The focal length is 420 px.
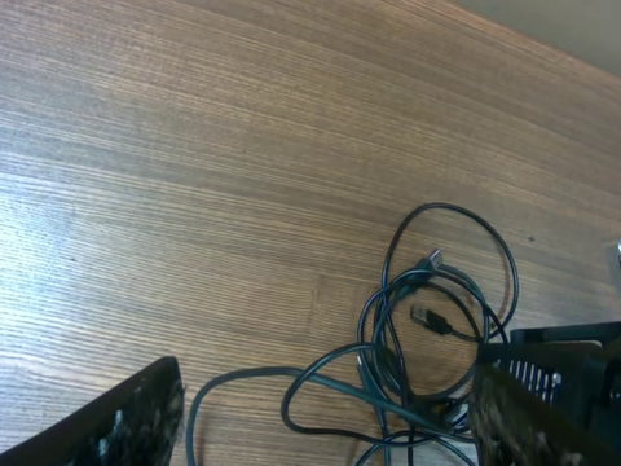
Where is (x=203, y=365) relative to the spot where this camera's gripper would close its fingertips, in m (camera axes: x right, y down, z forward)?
(-0.071, 0.050, 0.173)

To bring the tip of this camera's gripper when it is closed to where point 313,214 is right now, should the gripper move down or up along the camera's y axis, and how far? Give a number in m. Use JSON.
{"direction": "up", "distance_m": 0.048}

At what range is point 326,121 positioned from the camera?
0.327 metres

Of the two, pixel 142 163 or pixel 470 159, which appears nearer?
pixel 142 163

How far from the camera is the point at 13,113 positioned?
0.890 feet

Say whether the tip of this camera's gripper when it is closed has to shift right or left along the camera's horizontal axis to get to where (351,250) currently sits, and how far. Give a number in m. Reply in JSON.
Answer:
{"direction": "right", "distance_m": 0.026}

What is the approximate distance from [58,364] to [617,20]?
1.754ft

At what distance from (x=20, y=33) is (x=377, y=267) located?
11.35 inches

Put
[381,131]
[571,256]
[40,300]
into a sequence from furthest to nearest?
[571,256] → [381,131] → [40,300]

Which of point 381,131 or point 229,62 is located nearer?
point 229,62

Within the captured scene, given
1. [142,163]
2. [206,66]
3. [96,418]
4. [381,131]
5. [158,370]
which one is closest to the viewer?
[96,418]

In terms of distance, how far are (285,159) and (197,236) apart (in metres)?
0.084

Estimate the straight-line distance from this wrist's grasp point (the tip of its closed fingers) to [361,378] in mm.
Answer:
209

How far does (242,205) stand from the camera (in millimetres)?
296

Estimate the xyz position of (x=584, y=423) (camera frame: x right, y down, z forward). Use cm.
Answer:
(14.3, 10.0, 20.9)

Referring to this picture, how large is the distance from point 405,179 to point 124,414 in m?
0.292

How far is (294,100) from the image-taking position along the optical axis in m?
0.323

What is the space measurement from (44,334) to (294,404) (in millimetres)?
156

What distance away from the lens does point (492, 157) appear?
1.185 ft

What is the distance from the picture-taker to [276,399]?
0.274 m

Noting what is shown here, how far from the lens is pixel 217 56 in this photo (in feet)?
1.034

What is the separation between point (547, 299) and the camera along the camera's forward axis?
0.345 metres

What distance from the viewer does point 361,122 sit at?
1.097 feet

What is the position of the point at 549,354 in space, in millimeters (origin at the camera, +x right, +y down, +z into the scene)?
(136, 69, 230)

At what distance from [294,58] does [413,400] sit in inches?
10.75

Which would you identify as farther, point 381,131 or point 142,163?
point 381,131

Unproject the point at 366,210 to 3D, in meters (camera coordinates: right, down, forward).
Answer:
(0.043, -0.017, 0.319)
